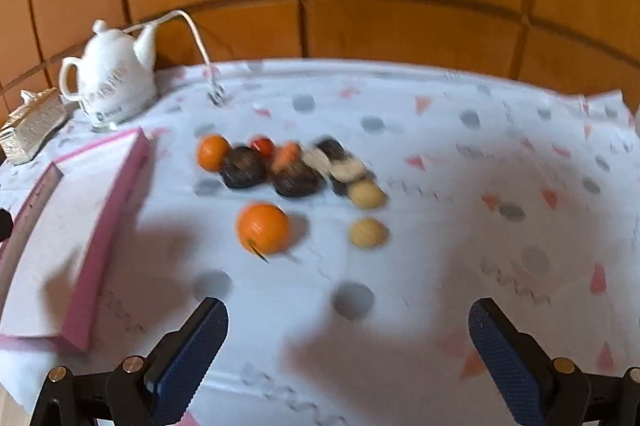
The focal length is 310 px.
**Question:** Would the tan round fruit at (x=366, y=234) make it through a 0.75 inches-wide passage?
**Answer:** no

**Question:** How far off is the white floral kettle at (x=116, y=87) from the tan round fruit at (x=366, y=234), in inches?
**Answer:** around 18.5 inches

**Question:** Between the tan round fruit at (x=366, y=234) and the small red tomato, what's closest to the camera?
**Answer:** the tan round fruit

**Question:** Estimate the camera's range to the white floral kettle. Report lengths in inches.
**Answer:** around 14.5 inches

